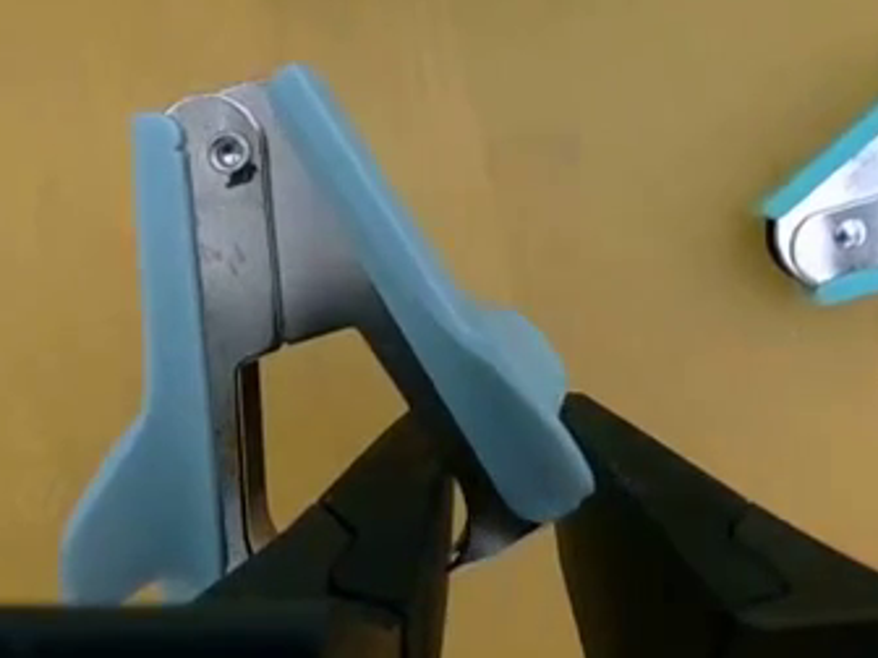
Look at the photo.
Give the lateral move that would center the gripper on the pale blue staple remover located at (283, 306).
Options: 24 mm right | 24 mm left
24 mm left
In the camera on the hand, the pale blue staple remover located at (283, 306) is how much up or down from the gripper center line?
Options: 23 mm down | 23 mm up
23 mm up
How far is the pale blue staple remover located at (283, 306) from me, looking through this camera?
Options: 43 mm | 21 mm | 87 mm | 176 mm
87 mm
